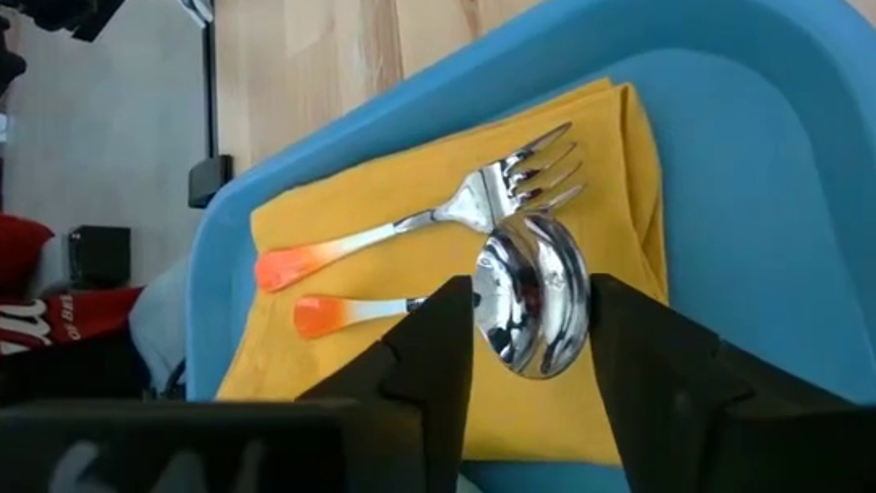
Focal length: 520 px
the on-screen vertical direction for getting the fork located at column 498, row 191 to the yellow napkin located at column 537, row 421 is down
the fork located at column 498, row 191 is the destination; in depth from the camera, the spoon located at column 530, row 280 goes farther
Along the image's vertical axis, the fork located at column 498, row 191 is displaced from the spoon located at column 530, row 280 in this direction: up.
